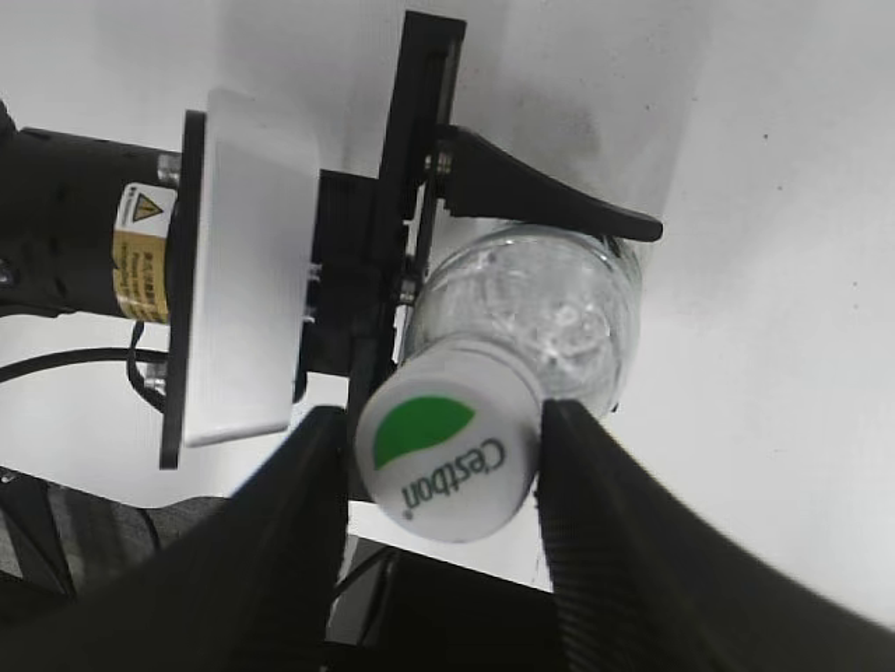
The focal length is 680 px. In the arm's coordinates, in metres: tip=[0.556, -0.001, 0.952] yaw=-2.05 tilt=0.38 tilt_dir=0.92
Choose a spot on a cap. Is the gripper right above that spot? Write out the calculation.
Cap: at (448, 445)
Where the gripper would land: (448, 448)
Gap right in the picture ~ 0.000 m
Gap up in the picture ~ 0.000 m
Picture right, in the arm's axes = (cos(yaw), sin(yaw)) = (cos(-2.05), sin(-2.05)) = (-0.461, -0.887)
Picture up, in the arm's axes = (-sin(yaw), cos(yaw)) = (0.887, -0.461)
Move = gap right * picture right + gap up * picture up = 0.000 * (-0.461, -0.887) + 0.000 * (0.887, -0.461) = (0.000, 0.000) m
Goal = tip + move = (0.556, -0.001) + (0.000, 0.000) = (0.556, -0.001) m
Length of the move = sqrt(0.000**2 + 0.000**2) = 0.000 m
Lined up (within 0.02 m)? 0.000 < 0.02, so yes
